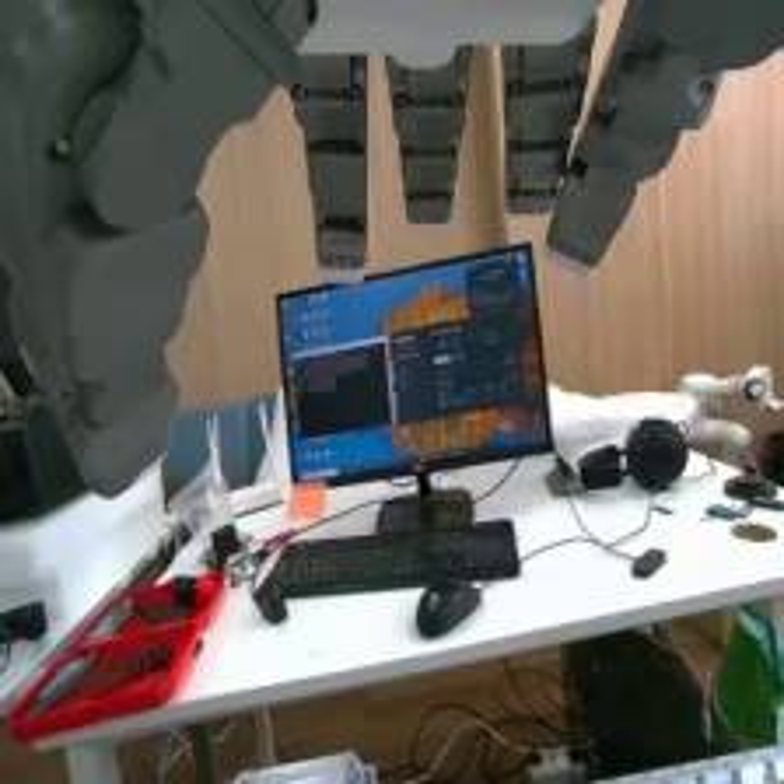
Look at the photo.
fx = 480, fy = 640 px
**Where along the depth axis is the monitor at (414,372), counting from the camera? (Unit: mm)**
996

